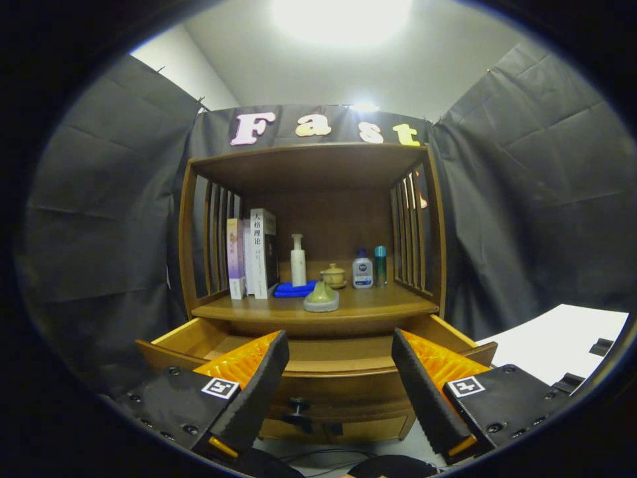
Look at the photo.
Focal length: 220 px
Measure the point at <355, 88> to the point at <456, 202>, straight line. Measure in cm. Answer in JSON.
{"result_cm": 146.0}
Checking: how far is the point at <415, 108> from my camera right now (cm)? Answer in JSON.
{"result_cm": 151.5}
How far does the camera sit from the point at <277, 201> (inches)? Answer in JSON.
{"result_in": 30.3}
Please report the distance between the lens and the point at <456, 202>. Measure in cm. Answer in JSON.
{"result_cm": 108.6}
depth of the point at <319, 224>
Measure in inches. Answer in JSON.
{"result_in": 29.7}
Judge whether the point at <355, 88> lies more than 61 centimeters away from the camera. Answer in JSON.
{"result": true}
